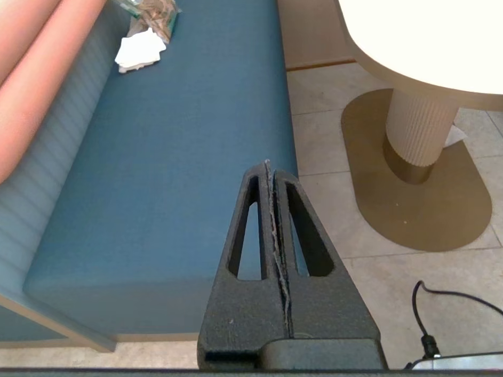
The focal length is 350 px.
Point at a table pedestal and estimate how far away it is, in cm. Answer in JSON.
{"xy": [423, 200], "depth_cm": 107.9}
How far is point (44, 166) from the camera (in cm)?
78.3
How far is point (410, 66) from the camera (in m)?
0.384
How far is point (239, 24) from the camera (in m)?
1.081
